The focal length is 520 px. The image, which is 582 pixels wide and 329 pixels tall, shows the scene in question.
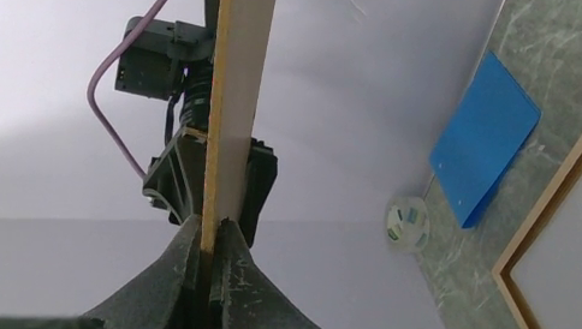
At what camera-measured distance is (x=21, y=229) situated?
0.932 meters

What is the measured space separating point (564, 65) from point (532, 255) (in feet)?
0.804

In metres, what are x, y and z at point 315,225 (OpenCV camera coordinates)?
(0.047, 0.125, 1.081)

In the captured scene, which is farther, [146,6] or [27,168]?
[27,168]

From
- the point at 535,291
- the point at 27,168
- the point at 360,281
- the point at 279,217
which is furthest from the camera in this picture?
the point at 279,217

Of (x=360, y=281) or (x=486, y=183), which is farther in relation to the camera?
(x=360, y=281)

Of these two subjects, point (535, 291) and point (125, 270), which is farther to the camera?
point (125, 270)

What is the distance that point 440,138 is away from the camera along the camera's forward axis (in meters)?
0.938

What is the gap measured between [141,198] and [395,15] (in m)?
0.558

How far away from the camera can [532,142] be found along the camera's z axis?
718 mm

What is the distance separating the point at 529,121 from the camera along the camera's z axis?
721 millimetres

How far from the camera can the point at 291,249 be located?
3.337 feet

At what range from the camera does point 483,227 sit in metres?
0.825

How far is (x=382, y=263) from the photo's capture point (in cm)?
103.3

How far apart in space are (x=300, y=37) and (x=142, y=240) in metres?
0.480

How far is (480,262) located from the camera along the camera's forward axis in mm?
832

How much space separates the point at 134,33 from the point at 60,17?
362mm

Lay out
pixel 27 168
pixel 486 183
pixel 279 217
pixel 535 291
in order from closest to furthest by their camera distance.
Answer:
pixel 535 291
pixel 486 183
pixel 27 168
pixel 279 217

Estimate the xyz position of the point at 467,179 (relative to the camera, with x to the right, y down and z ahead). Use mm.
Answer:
(273, 23, 846)

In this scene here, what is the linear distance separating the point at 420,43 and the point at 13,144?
0.706 m

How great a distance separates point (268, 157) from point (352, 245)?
662 mm

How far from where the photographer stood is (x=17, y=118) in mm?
824

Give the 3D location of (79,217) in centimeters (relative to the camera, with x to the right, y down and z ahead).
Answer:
(-41.5, 10.5, 98.1)
